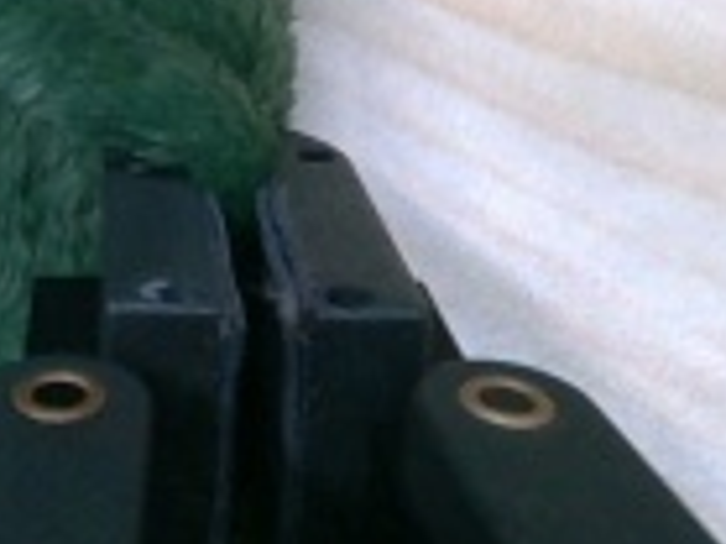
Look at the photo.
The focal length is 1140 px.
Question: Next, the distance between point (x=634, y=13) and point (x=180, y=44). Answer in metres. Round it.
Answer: Around 0.07 m

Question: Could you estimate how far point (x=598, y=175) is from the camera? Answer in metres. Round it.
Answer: Around 0.13 m

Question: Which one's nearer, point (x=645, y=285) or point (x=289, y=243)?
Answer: Point (x=289, y=243)

